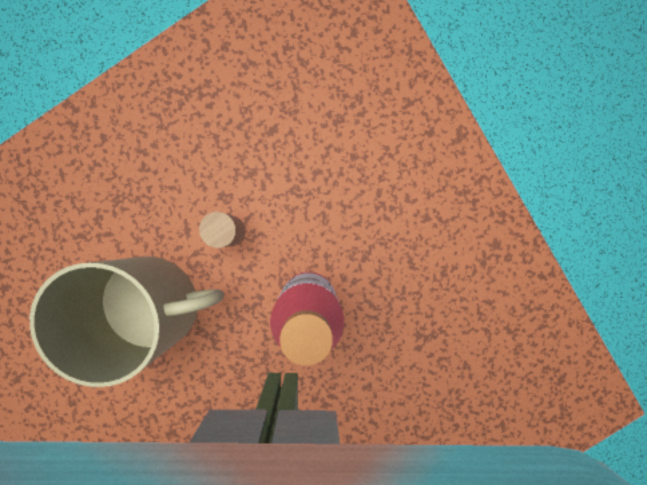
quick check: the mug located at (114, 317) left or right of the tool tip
Left
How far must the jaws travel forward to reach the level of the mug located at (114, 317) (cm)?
Approx. 24.8 centimetres
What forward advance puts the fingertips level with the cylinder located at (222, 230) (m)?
Approx. 0.202 metres
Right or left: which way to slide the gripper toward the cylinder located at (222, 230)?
Left
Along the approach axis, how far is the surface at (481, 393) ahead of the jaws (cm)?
Approx. 25.5 centimetres
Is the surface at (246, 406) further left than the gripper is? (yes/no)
Yes
